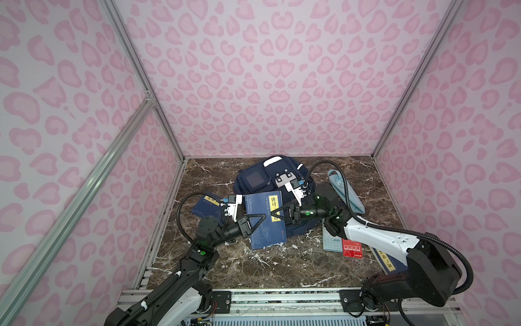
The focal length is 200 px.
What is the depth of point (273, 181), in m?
1.050
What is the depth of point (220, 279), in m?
0.804
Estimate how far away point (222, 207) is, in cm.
66.3
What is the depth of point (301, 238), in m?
0.905
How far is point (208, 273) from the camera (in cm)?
81.9
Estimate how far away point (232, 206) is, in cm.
68.1
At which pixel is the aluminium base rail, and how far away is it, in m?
(327, 301), 0.763 m
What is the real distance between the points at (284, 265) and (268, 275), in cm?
7.5
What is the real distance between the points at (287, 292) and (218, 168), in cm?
73.2
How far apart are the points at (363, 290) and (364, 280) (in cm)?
3.7
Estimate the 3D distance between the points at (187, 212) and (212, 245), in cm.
46.0
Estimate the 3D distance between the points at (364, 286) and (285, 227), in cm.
31.5
